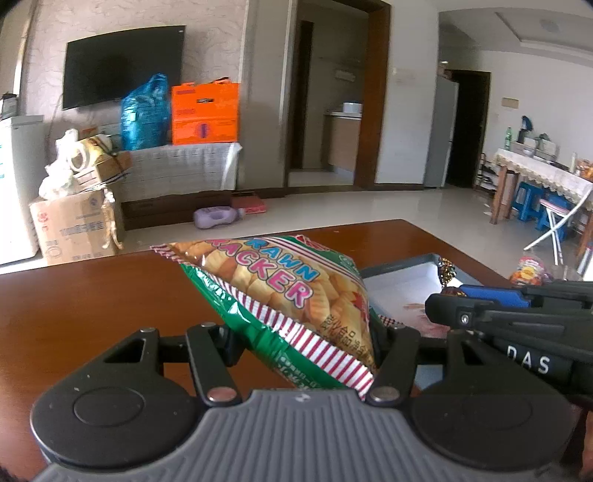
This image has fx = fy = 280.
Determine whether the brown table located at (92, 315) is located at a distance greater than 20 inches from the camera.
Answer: No
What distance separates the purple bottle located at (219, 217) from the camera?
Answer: ~66.7 inches
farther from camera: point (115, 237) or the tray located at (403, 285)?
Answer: Point (115, 237)
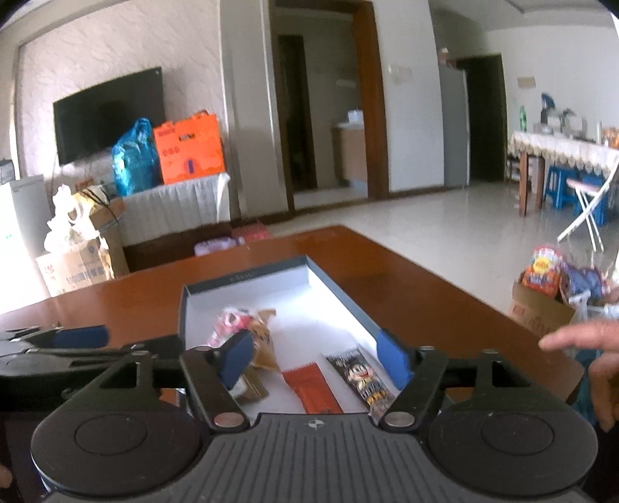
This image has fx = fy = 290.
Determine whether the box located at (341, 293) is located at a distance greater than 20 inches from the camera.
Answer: No
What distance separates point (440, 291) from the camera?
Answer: ~13.8 inches
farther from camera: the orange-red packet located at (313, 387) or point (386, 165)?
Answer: Point (386, 165)
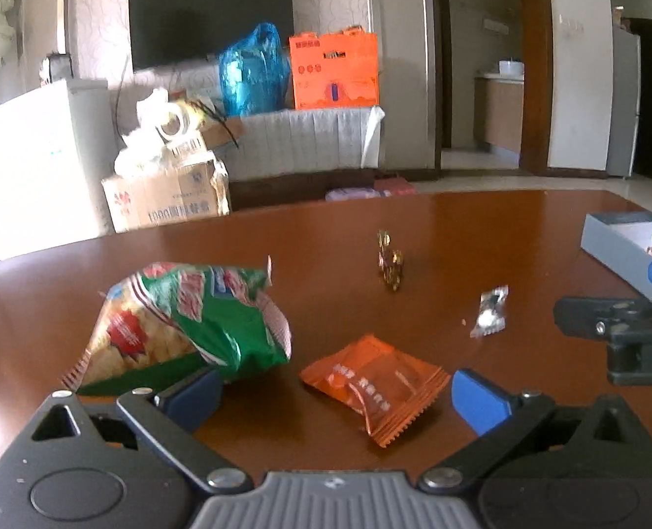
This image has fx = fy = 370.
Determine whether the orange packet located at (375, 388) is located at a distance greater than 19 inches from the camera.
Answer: No
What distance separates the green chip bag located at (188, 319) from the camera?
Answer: ~8.0 inches
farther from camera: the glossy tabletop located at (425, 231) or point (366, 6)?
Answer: Point (366, 6)
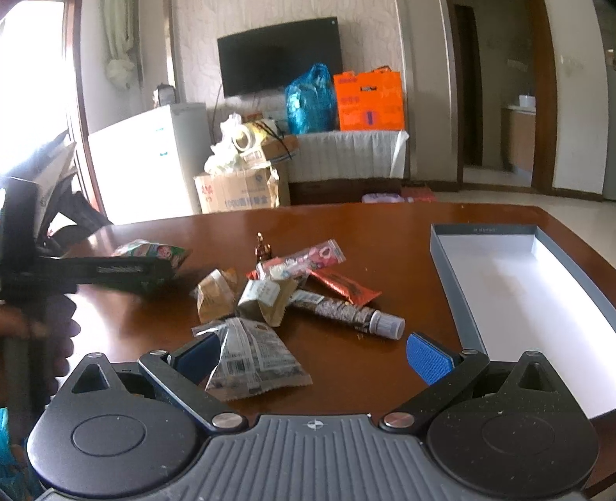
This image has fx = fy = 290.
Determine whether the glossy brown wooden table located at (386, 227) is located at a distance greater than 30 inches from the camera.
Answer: No
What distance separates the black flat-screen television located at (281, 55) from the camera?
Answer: ~74.7 inches
